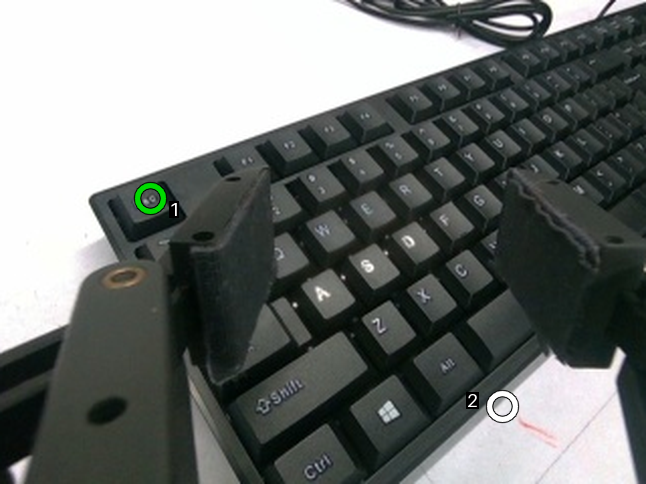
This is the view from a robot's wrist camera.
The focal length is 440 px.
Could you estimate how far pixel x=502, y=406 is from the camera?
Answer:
About 0.143 meters.
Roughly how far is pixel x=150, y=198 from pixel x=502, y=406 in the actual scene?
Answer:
About 0.136 meters.
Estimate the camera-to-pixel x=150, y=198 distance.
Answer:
About 0.149 meters.
